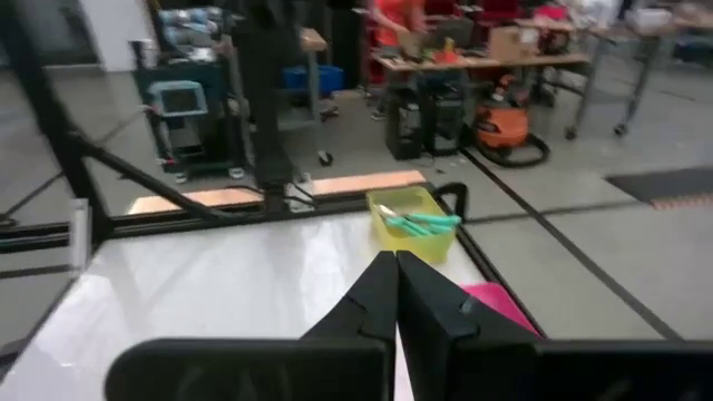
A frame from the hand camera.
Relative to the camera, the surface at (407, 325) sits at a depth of 87 mm.
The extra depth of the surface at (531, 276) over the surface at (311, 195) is 1013 mm.
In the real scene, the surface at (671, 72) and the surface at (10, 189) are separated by 7241 mm, point to point.
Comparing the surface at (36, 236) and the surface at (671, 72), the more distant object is the surface at (671, 72).
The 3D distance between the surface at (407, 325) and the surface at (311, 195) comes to 776 mm.
